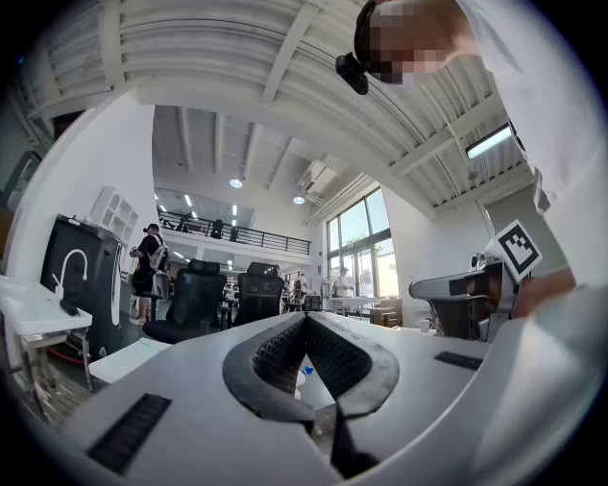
### Give me the depth of the point at (344, 278).
(A) 0.97 metres (B) 1.98 metres (C) 4.03 metres
C

### Has the point at (347, 194) got more than 2.6 metres of space between it and the camera?
(A) Yes (B) No
A

### Tell me how far into the scene the point at (334, 220) sits, measured from the camera.
(A) 21.29 metres (B) 12.23 metres (C) 7.03 metres
C

### Quick one: depth of the point at (257, 185)?
(A) 7.05 metres (B) 12.62 metres
A

### Say how far the point at (351, 184) is from the point at (334, 220).
(A) 1.21 metres (B) 2.13 metres
B

### If you stretched a string from the point at (221, 152) straight to the point at (257, 185), how long would it be?
(A) 3.57 metres (B) 5.26 metres (C) 2.43 metres (D) 7.74 metres
C

### Report the point-to-point distance between the point at (347, 194) and the point at (193, 157).
(A) 3.63 metres (B) 6.97 metres (C) 13.38 metres
B

